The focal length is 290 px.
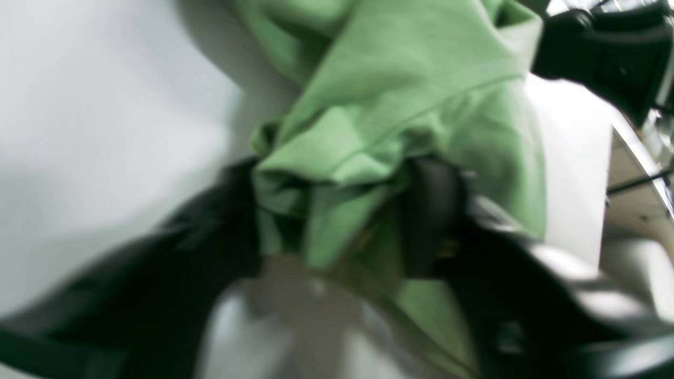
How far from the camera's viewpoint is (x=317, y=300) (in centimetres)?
10.8

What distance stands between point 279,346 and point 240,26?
0.126 m

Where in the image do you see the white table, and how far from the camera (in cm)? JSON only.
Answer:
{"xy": [105, 132], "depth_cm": 8.7}

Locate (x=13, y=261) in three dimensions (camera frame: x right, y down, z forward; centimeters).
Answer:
(-8.2, 1.7, 7.0)

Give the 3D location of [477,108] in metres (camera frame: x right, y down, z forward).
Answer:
(0.047, -0.030, 0.100)

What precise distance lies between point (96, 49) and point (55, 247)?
2.51 inches

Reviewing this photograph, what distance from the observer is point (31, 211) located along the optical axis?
7.4cm

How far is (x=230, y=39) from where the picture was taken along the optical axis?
115 millimetres

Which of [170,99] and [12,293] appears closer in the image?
[12,293]

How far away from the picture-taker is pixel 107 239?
8.1cm

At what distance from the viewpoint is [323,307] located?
0.108 meters

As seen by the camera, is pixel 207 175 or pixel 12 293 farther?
pixel 207 175

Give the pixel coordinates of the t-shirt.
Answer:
[400,100]

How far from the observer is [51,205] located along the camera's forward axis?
0.252 feet

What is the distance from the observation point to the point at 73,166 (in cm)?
8.1

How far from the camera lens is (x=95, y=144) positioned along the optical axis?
8.5 cm
